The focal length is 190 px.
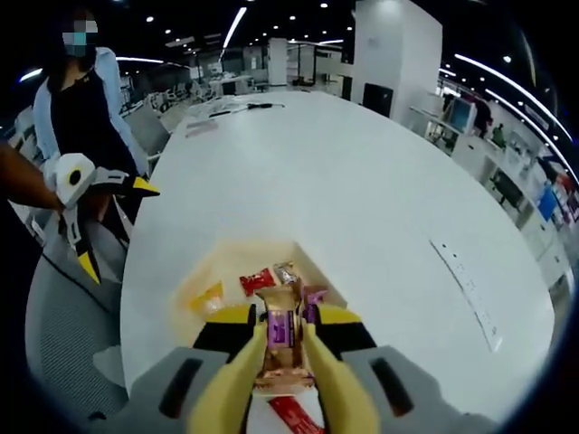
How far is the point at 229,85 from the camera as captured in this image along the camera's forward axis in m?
3.816

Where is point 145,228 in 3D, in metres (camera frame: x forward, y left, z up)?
(0.321, 0.297, -0.014)

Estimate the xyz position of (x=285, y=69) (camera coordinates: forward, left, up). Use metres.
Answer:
(4.371, 0.021, 4.595)

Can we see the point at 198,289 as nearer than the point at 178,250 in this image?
Yes

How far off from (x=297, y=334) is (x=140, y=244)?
0.351 meters

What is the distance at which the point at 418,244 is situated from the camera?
0.294 metres

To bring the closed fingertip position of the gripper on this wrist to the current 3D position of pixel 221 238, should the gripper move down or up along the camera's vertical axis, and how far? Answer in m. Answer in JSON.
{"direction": "up", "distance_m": 0.027}

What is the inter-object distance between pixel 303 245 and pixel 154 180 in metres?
0.458

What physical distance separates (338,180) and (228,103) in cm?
94.3

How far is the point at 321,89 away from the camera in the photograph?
4.520 meters

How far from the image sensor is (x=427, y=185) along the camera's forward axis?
1.400 ft

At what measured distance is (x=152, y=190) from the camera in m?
0.236

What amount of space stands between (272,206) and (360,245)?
0.176 meters

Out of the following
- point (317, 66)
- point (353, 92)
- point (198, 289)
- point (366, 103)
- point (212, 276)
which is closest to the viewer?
point (198, 289)

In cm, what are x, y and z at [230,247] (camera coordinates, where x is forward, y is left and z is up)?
(26.6, 8.1, -3.7)

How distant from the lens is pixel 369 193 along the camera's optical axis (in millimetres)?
390

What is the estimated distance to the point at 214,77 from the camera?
13.597ft

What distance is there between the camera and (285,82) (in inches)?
184.78

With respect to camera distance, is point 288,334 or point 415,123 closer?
point 288,334

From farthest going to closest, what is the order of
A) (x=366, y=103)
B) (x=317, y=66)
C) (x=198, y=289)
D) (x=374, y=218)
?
(x=317, y=66)
(x=366, y=103)
(x=374, y=218)
(x=198, y=289)

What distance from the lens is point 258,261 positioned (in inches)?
10.54

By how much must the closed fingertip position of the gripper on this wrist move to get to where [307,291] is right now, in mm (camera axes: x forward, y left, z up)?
(96, -15, -31)

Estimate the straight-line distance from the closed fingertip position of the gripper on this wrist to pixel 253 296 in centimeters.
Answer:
12.7

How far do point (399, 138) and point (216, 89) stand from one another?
4.955 m

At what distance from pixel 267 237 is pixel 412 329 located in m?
0.272

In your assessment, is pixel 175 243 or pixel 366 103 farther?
pixel 366 103

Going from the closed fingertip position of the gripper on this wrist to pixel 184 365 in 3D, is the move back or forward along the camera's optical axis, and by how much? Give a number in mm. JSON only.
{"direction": "back", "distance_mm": 82}
